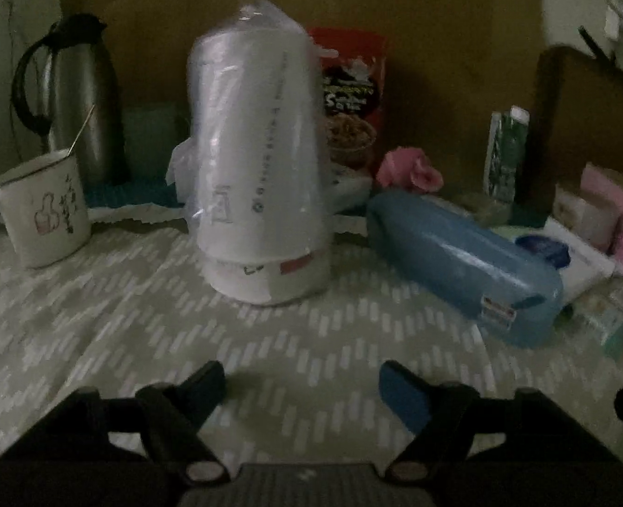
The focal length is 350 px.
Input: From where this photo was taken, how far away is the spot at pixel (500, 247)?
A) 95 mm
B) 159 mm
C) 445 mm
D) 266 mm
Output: B
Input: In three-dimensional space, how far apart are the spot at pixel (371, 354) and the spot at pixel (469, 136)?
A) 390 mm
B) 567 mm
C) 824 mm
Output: A
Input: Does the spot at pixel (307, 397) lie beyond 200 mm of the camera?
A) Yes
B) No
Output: B
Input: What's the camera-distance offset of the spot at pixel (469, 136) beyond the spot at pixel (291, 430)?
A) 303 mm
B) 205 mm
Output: A
